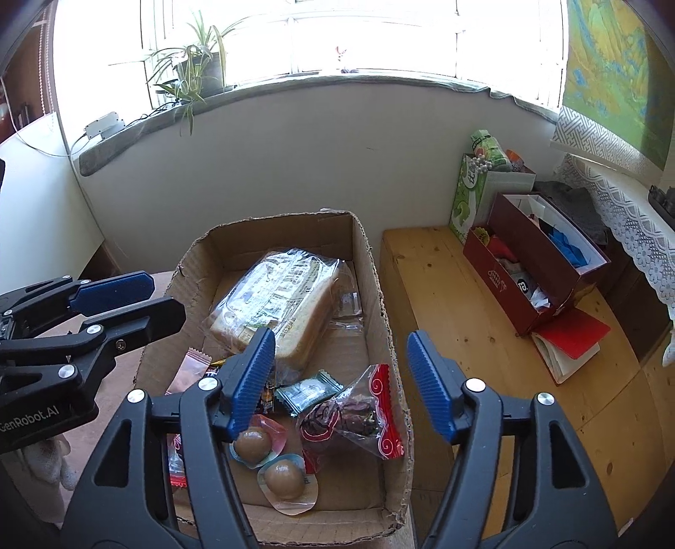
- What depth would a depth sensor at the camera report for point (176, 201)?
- 0.597 m
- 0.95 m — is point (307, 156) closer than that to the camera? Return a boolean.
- True
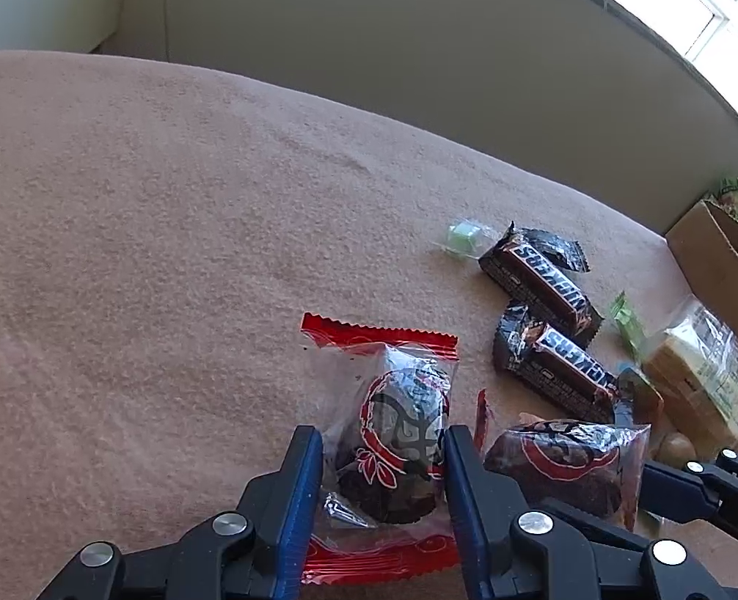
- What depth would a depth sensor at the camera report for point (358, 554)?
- 0.102 m
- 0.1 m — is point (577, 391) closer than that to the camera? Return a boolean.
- False
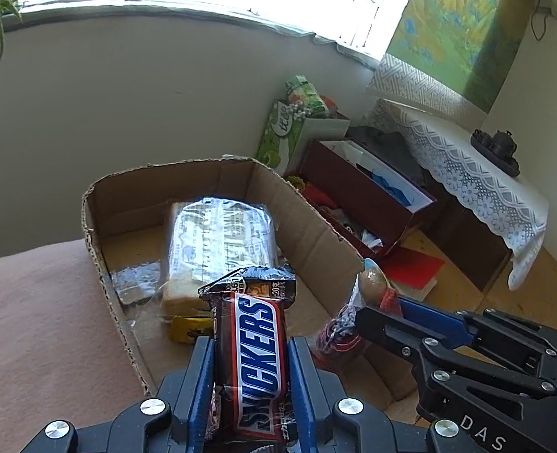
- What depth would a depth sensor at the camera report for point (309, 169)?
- 0.811 m
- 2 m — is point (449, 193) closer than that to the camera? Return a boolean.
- True
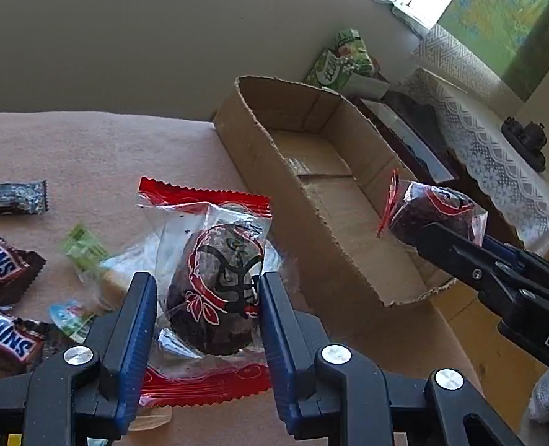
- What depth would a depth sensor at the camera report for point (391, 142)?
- 0.858 m
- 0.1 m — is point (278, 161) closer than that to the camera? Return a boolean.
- False
